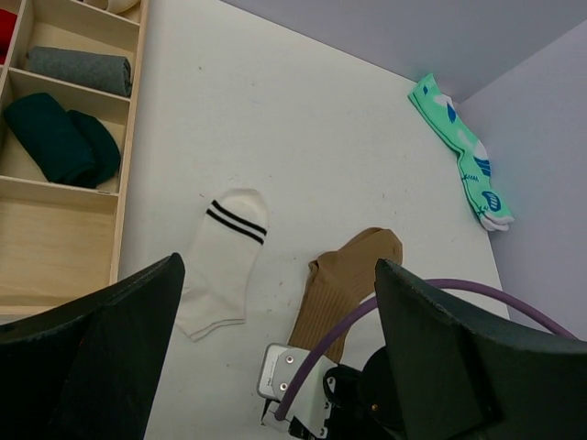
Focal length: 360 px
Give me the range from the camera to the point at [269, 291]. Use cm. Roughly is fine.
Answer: I'd estimate 45 centimetres.
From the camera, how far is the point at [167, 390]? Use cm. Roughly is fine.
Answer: 36 centimetres.
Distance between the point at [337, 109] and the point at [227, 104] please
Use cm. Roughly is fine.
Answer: 21 centimetres
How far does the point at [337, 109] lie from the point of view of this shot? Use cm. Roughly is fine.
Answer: Estimated at 62 centimetres.
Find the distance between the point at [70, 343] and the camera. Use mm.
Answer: The point at [70, 343] sits about 75 millimetres away.
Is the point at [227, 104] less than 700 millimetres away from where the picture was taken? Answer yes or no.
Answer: Yes.
